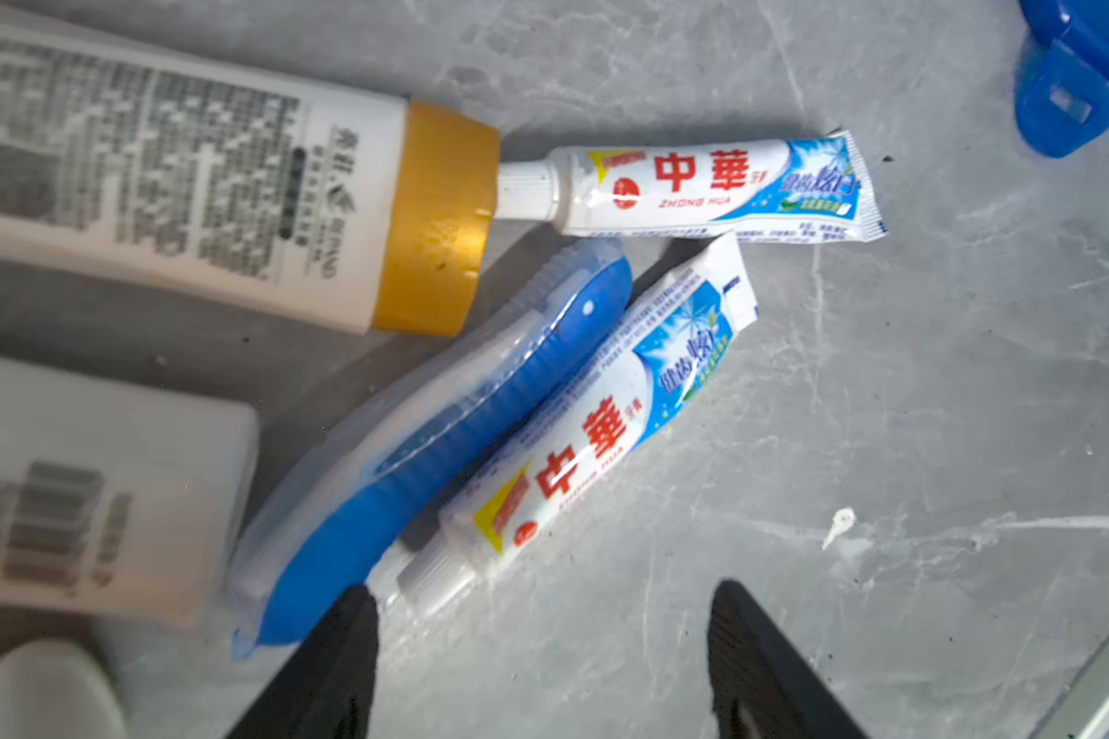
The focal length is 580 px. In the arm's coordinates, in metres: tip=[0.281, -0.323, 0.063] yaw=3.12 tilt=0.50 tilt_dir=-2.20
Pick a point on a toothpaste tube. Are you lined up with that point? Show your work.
Toothpaste tube: pixel (590, 439)
Where the gripper would land: (507, 533)
Error right in the picture ≈ 0.020 m
Error up in the picture ≈ 0.015 m
Picture right, in the arm's axes = (cos(yaw), sin(yaw)) = (cos(3.12), sin(3.12)) = (-1.000, 0.022)
Picture up, in the arm's axes = (-sin(yaw), cos(yaw)) = (-0.022, -1.000)
Move = error right × picture right + error up × picture up = 0.020 × (-1.000, 0.022) + 0.015 × (-0.022, -1.000) = (-0.020, -0.015) m
New position = tip + move = (0.281, -0.323) + (-0.020, -0.015) = (0.261, -0.338) m
Distance to move = √((-0.020)² + (-0.015)²) = 0.025 m
Lined up (within 0.02 m)? 0.025 ≥ 0.02, so no
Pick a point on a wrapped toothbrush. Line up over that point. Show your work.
Wrapped toothbrush: pixel (453, 439)
Where the gripper would land: (507, 533)
Error right in the picture ≈ -0.010 m
Error up in the picture ≈ 0.019 m
Picture right, in the arm's axes = (cos(yaw), sin(yaw)) = (cos(3.12), sin(3.12)) = (-1.000, 0.022)
Picture up, in the arm's axes = (-sin(yaw), cos(yaw)) = (-0.022, -1.000)
Move = error right × picture right + error up × picture up = -0.010 × (-1.000, 0.022) + 0.019 × (-0.022, -1.000) = (0.010, -0.019) m
New position = tip + move = (0.281, -0.323) + (0.010, -0.019) = (0.291, -0.342) m
Distance to move = √(0.010² + (-0.019)²) = 0.021 m
Lined up before the move (within 0.02 m)? 0.021 ≥ 0.02, so no
